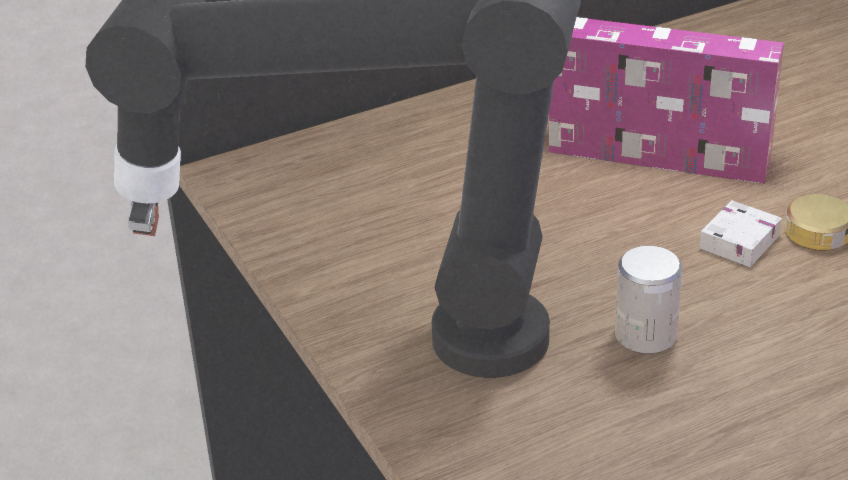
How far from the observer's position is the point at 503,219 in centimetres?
171.3

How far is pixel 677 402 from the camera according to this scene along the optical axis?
1.773 m

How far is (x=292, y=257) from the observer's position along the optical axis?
202.2 centimetres

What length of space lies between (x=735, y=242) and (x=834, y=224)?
0.429 feet

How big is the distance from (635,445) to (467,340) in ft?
0.772

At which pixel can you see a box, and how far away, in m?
(740,233), 1.981 m

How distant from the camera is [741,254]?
196.8 cm

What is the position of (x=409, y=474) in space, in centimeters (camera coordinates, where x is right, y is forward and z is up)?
(-1.6, 169.5, -25.5)

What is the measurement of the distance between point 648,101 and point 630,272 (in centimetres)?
38.8

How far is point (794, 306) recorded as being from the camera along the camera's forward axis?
74.98 inches

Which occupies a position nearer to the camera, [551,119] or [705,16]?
[551,119]

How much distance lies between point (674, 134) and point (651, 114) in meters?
0.042

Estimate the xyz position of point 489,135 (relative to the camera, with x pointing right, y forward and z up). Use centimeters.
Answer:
(6.9, 165.4, 11.1)

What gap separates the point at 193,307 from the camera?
2.373 meters

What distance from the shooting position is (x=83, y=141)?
403.6 centimetres

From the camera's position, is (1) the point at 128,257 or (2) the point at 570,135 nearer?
(2) the point at 570,135

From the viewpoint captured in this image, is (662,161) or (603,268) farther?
(662,161)

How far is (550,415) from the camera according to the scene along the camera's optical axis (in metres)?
1.763
